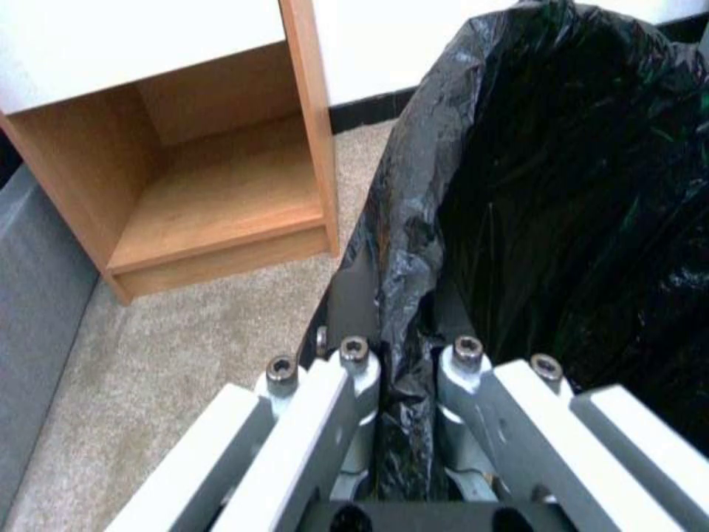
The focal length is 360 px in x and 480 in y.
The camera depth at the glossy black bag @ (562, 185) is 192 mm.
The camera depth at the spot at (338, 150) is 804 mm.
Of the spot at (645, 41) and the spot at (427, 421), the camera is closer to the spot at (427, 421).
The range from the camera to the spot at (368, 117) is 834 mm.
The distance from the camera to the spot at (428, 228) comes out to 101 mm.
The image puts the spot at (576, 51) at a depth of 153 mm.
